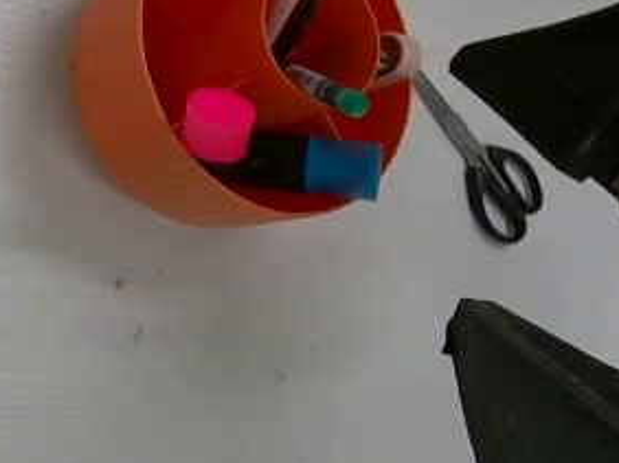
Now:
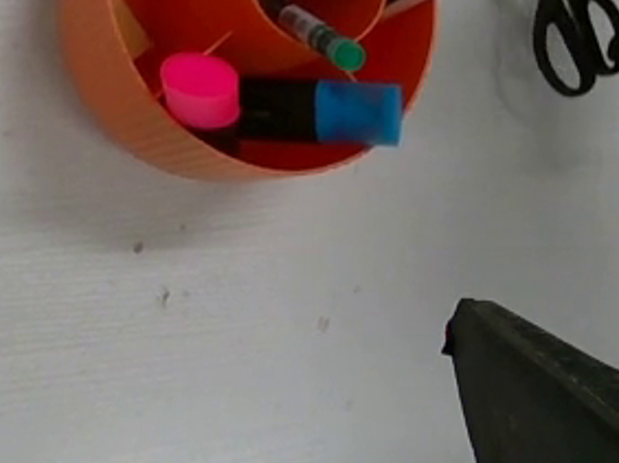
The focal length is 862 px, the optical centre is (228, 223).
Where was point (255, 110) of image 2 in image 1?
[252, 158]
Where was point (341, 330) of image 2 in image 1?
[296, 385]
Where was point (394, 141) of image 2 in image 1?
[372, 195]
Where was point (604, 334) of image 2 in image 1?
hidden
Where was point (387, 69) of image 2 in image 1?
[365, 138]
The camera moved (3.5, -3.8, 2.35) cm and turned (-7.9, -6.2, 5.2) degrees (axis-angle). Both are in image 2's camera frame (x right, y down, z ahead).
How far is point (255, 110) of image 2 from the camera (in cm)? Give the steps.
Match in image 1: (252, 158)
Lens distortion: small
With the camera's turn undone = (252, 158) rotated by (7.9, 6.2, -5.2) degrees = (336, 29)
Shift in x = 336 − 255 = 81 px
Pixels from centre = 336 − 228 = 108 px
Depth = (focal length × move right − pixels from centre × move ahead) / shift = (862 × 3.5 − 108 × 2.35) / 81 = (3017 − 253.8) / 81 = 2763.2 / 81 = 34.1 cm
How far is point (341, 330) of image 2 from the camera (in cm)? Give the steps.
Match in image 1: (296, 385)
Lens distortion: small
With the camera's turn undone = (296, 385) rotated by (7.9, 6.2, -5.2) degrees = (398, 255)
Shift in y = 255 − 330 = -75 px
Pixels from centre = 255 − 223 = 32 px
Depth = (focal length × move down − pixels from centre × move ahead) / shift = (862 × (-3.8) − 32 × 2.35) / (-75) = (-3275.6 − 75.2) / (-75) = -3350.8 / (-75) = 44.7 cm
